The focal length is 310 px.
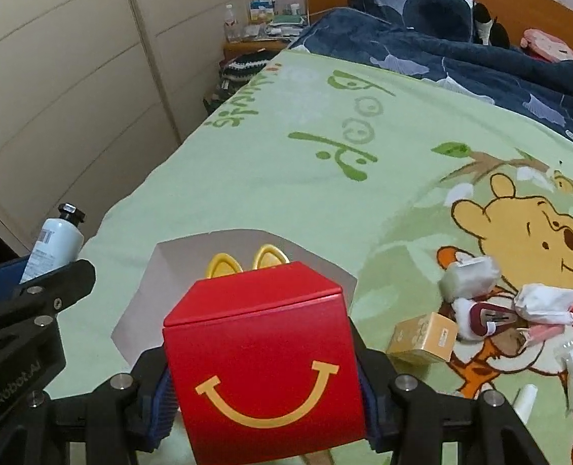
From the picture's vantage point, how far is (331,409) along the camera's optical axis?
0.242 ft

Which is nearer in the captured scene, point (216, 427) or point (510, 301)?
point (216, 427)

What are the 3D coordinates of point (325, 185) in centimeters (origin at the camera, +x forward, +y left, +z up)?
(54.4, -6.8, 8.2)

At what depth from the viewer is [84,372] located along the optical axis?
1.146ft

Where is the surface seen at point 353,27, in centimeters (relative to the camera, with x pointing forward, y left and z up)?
(116.4, -32.1, 92.4)

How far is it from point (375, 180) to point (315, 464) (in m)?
0.46

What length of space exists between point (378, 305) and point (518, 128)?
67.9cm

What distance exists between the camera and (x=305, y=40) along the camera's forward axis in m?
1.03

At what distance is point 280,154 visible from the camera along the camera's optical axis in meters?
0.60

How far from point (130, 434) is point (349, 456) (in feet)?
1.10

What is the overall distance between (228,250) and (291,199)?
10.41 inches

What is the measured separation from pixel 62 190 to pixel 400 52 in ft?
4.35

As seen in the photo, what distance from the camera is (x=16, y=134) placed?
64.3 cm

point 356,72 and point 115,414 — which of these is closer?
point 115,414

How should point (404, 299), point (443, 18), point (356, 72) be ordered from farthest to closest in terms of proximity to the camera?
1. point (443, 18)
2. point (356, 72)
3. point (404, 299)

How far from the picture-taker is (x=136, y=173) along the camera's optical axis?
1.22m

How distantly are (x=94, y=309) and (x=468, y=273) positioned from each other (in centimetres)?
55.1

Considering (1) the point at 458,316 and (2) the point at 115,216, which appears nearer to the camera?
(1) the point at 458,316

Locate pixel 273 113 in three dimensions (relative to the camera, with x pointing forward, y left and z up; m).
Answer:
(0.693, 0.028, 0.278)

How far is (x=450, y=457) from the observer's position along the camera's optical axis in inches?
10.57

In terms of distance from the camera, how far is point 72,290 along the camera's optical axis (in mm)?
114

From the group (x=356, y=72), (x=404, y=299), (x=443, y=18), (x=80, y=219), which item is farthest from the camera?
(x=443, y=18)

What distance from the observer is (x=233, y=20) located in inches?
54.28
